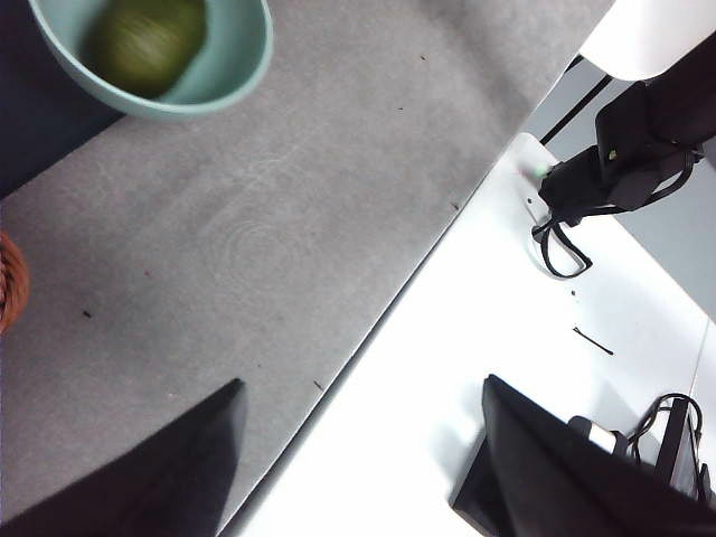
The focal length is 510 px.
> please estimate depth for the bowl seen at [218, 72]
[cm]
35.8 cm
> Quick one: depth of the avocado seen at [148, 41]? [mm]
318 mm
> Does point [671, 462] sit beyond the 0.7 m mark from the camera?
No
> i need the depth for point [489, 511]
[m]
0.401 m
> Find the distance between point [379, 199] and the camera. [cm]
44.7 cm
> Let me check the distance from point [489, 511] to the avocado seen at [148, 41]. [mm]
413 mm
